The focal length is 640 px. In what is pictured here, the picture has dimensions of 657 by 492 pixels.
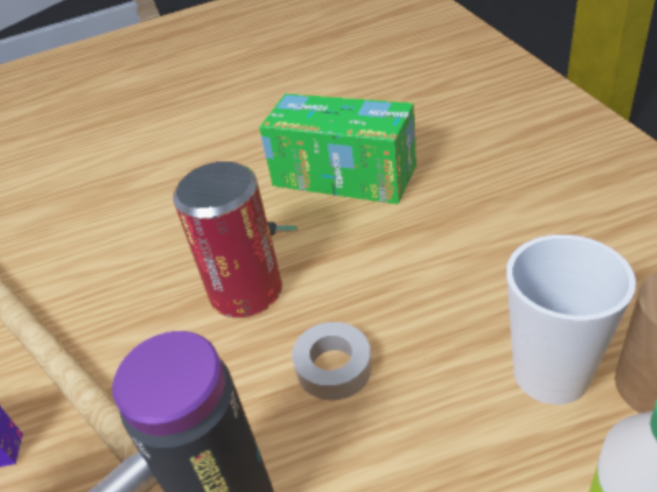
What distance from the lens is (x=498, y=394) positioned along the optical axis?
0.466m

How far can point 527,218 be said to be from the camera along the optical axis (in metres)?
0.590

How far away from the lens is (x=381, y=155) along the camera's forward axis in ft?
1.931

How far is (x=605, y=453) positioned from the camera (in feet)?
1.056

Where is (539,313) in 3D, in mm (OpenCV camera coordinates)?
(120, 38, 388)

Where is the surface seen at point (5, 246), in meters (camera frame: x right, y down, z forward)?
(-0.343, 0.000, 0.652)

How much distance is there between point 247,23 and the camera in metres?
0.972

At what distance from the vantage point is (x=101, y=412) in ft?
1.501

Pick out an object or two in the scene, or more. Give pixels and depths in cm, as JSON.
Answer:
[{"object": "jar", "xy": [195, 438], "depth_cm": 31.3}, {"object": "hammer", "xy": [81, 394], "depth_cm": 47.1}, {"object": "box", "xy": [341, 147], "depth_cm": 59.8}]

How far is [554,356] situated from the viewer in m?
0.412

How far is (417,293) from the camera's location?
54.0cm
